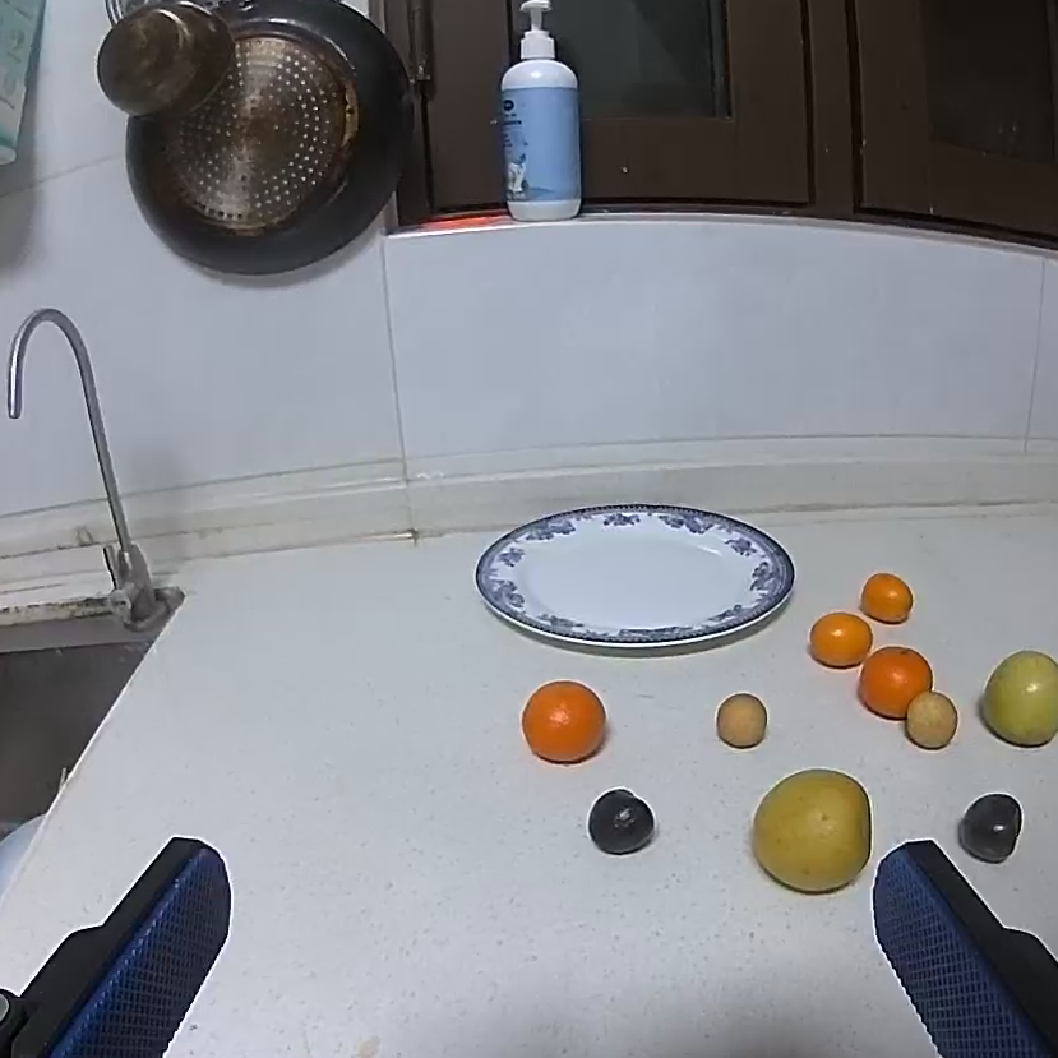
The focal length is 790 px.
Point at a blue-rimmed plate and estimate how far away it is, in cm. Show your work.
Location: (606, 577)
Opposite edges: (476, 576), (793, 576)
Span in pixels = 793 − 476 = 317 px
Physical span ≈ 21.7 cm
Distance from the camera = focal length × physical span / span in pixels = 790 × 21.7 / 317 = 54.1 cm
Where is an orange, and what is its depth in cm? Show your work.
Location: (563, 721)
Opposite edges: (521, 721), (605, 721)
Span in pixels = 605 − 521 = 84 px
Physical span ≈ 4.0 cm
Distance from the camera = focal length × physical span / span in pixels = 790 × 4.0 / 84 = 37.6 cm
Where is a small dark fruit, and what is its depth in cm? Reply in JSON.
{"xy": [620, 818], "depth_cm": 31.6}
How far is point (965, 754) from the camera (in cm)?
36.1
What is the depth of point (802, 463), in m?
0.638
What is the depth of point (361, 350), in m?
0.580
